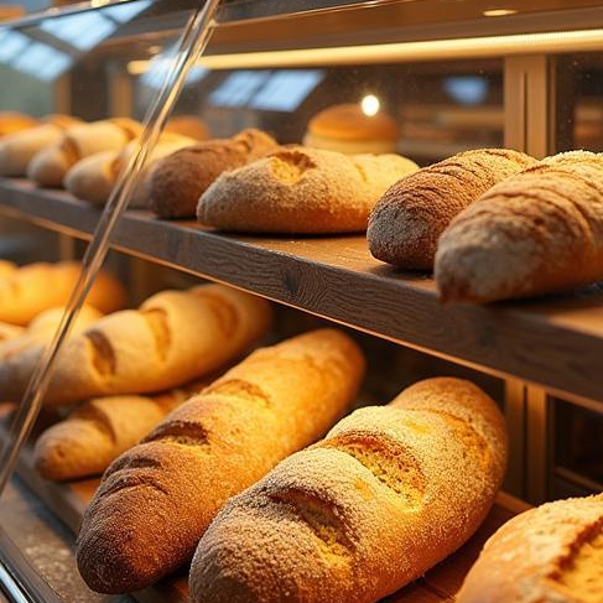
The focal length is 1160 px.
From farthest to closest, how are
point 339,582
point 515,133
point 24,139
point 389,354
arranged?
point 24,139, point 389,354, point 515,133, point 339,582

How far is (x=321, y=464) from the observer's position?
3.55 feet

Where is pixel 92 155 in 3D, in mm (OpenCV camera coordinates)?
(-332, -232, 1841)

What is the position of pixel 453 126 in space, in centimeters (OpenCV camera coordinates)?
(18, -21, 137)

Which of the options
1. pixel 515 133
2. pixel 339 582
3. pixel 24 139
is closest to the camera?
pixel 339 582

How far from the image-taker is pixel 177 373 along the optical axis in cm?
165

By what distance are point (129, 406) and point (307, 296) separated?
1.99 ft

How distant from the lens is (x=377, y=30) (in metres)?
1.37

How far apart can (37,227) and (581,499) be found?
1.77m

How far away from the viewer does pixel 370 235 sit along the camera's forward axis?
3.24ft

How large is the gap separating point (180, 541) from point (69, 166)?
2.94 ft

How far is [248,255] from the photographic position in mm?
1159

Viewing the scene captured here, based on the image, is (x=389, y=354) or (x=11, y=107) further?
(x=11, y=107)

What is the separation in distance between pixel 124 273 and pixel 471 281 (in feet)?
3.19

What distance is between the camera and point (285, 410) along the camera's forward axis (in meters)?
1.38

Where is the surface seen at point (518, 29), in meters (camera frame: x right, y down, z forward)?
(0.23, -0.29, 1.23)

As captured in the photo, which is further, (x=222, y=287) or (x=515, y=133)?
(x=222, y=287)

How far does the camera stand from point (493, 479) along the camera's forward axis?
4.00ft

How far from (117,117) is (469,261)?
121 cm

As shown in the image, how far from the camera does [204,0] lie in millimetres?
1379

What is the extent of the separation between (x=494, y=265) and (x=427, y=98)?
614 mm

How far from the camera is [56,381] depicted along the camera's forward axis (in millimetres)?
1607

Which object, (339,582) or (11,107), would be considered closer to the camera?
(339,582)
